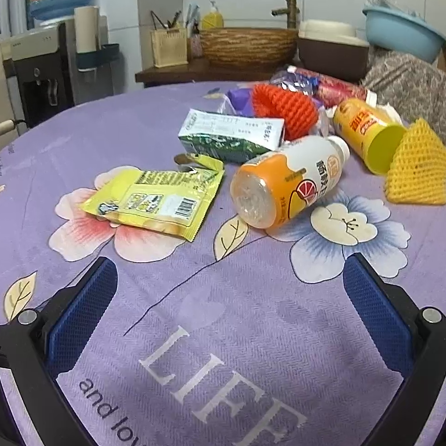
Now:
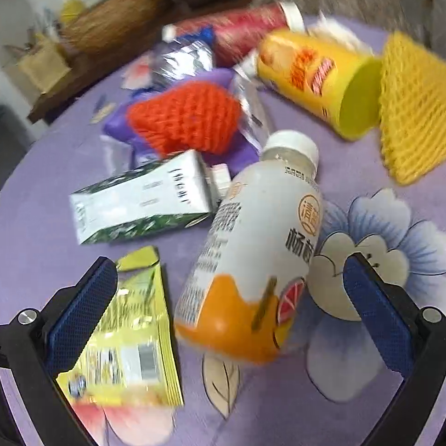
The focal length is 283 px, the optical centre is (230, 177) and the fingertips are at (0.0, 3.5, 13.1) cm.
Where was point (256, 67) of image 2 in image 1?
[334, 114]
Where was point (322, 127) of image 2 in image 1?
[356, 161]
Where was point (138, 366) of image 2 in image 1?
[176, 207]
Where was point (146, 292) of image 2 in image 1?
[207, 178]
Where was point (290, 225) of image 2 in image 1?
[322, 159]
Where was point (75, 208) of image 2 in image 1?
[189, 116]
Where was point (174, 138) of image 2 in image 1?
[277, 109]
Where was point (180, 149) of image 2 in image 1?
[277, 116]
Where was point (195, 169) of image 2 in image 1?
[279, 130]
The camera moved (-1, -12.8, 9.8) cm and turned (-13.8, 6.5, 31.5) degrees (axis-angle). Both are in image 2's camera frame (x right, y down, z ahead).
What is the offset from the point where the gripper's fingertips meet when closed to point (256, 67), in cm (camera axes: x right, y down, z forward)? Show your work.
Same point in image 1: (334, 114)
Lens distortion: too large to triangulate
Estimated depth ≈ 25.8 cm
Right of the camera ≈ 2.5 cm
Down from the camera ≈ -10.6 cm
Offset = (right, down, depth) - fingertips = (2.5, -10.6, 25.8) - (0.0, 3.5, 13.1) = (2.5, -14.1, 12.7) cm
Would the fingertips close on that exact spot? no
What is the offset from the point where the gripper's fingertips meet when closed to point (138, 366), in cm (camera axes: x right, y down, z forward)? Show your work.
Same point in image 1: (176, 207)
Lens distortion: too large to triangulate
Estimated depth ≈ 15.2 cm
Right of the camera ≈ -6.2 cm
Down from the camera ≈ 12.8 cm
Offset = (right, down, depth) - fingertips = (-6.2, 12.8, 15.2) - (0.0, 3.5, 13.1) = (-6.2, 9.3, 2.1) cm
Would the fingertips close on that exact spot? no
